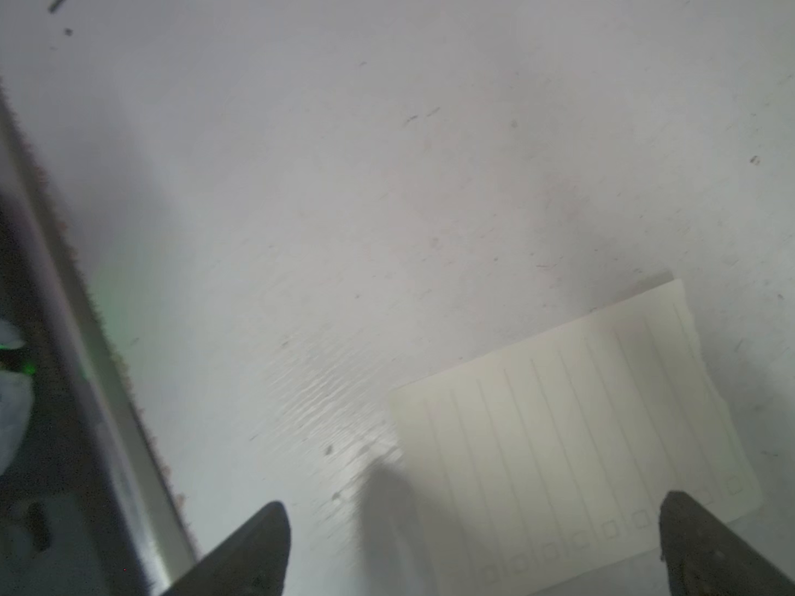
how much distance between gripper fingers and the loose receipt at (x=569, y=430)
=> Roughly 0.048 m.
